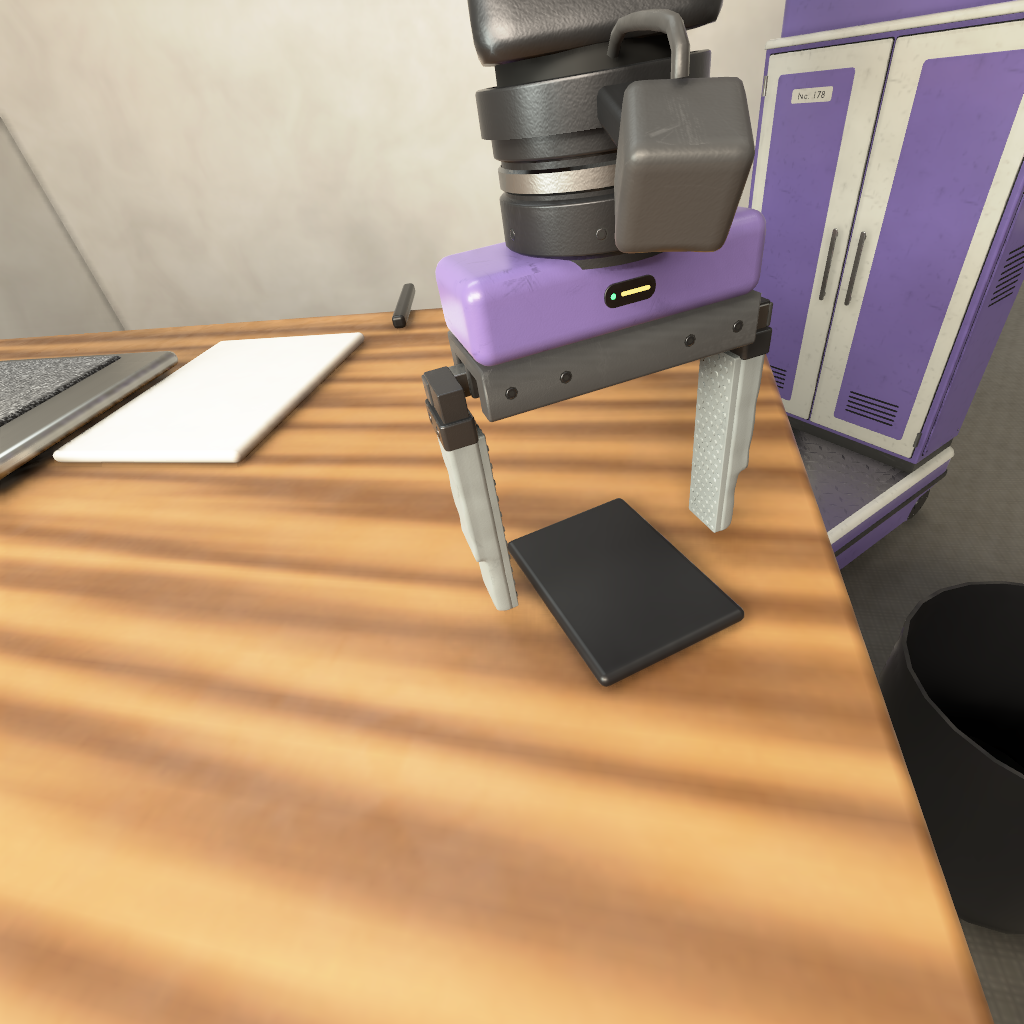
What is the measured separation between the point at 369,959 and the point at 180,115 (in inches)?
141.84

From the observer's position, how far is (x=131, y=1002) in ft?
0.591

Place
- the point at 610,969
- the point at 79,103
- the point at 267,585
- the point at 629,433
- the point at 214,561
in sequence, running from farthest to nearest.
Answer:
the point at 79,103 > the point at 629,433 > the point at 214,561 > the point at 267,585 > the point at 610,969

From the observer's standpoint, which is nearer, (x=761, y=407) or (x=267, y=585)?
(x=267, y=585)

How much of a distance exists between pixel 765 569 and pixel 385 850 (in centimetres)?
22.0

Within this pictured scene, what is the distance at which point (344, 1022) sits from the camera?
169 millimetres

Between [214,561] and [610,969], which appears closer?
[610,969]

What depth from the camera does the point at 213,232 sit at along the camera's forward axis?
9.881 ft

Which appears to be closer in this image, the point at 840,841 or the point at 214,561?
the point at 840,841

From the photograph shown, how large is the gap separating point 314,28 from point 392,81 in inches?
14.62

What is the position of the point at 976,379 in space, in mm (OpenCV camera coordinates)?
(942, -269, 1111)

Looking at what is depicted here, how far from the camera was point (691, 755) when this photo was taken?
218 millimetres

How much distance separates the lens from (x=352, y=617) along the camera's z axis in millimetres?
301

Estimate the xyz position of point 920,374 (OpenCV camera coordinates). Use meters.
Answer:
(0.798, -0.269, 1.071)

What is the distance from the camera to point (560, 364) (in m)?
0.191

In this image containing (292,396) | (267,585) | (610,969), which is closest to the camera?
(610,969)

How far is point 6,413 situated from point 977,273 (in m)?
1.377

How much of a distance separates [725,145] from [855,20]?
1252 mm

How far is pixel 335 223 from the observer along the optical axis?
112.02 inches

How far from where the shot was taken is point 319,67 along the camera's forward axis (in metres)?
2.429

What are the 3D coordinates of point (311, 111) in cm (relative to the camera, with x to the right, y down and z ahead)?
(-93.0, -185.9, 254.4)

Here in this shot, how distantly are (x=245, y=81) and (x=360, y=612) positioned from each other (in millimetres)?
3221

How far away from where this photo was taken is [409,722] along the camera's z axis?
246 mm
